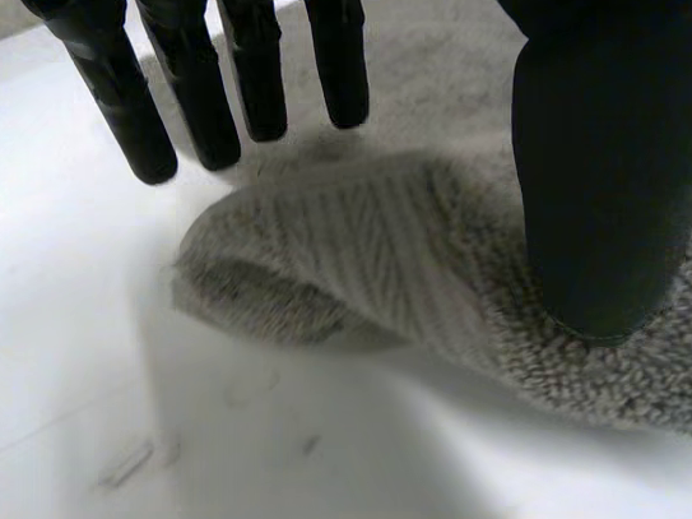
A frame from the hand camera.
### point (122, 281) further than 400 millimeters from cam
no

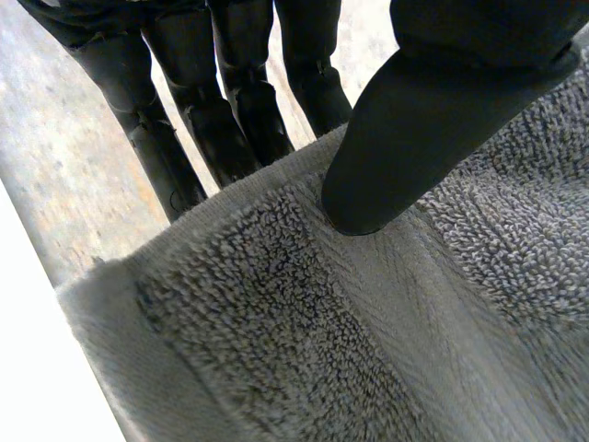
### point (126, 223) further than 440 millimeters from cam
yes

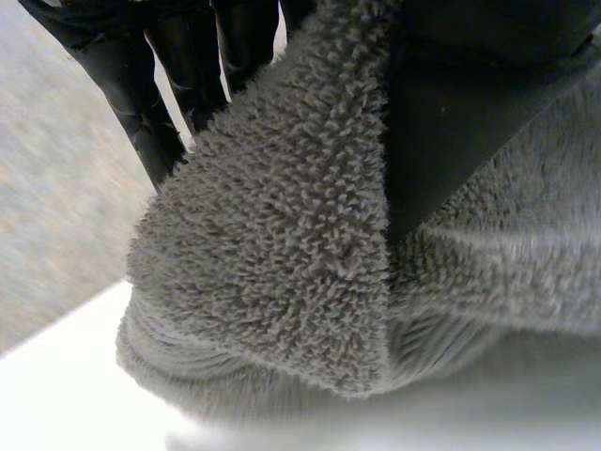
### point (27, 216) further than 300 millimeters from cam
yes

